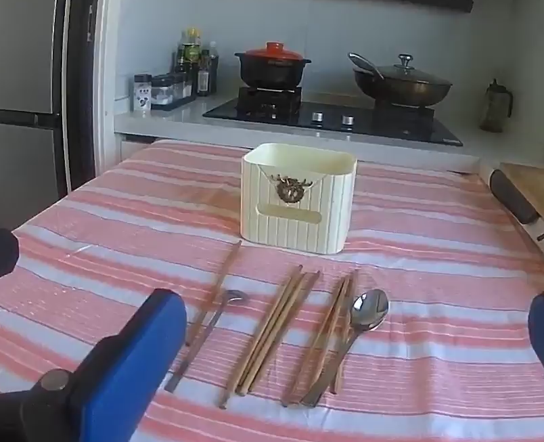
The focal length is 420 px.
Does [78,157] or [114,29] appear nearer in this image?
[114,29]

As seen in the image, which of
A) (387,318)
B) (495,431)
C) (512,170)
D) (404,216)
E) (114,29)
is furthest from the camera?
(114,29)

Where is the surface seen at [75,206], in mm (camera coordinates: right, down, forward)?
(-358, -15, 694)

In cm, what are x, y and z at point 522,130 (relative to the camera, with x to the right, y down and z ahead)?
(81.2, -28.5, 115.9)

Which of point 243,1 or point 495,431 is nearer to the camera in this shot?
point 495,431

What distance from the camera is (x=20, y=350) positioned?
0.369 m

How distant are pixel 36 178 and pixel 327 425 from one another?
123.0 cm

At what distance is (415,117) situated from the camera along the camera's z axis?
1.198 meters

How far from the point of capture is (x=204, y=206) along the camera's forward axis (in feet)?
2.404

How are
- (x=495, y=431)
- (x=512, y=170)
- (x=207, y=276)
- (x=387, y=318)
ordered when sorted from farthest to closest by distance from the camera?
(x=512, y=170) → (x=207, y=276) → (x=387, y=318) → (x=495, y=431)

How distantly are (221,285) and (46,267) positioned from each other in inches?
9.91

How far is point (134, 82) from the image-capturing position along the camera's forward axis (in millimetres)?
1157

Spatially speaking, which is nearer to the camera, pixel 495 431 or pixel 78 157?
pixel 495 431

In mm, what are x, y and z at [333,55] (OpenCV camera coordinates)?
(222, -625, 1474)

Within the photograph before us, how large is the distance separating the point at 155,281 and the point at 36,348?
18.5cm

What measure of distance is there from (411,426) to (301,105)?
122.1cm

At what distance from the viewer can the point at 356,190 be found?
0.852 m

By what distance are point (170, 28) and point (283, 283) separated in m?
1.179

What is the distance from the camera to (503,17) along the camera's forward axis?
127.1cm

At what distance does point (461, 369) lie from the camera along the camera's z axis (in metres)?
0.385

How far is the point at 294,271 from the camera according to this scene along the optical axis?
22.10 inches

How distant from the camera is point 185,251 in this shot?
23.53 inches

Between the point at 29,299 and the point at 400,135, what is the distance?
3.300 feet
